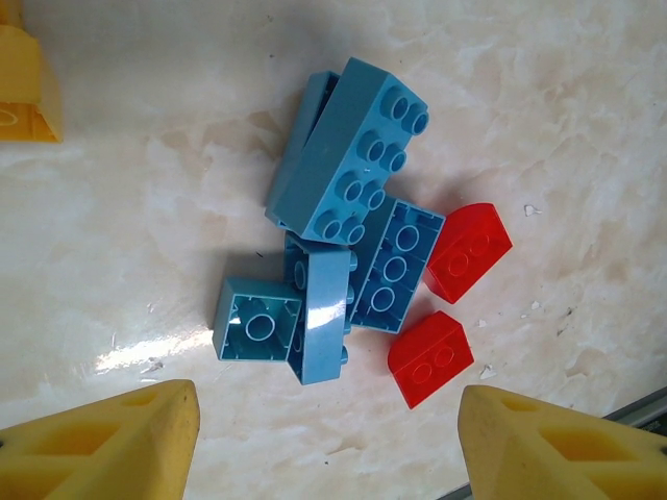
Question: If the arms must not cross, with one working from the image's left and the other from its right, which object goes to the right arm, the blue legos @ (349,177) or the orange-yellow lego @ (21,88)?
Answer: the blue legos

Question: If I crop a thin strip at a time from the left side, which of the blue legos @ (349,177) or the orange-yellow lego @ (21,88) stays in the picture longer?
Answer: the blue legos

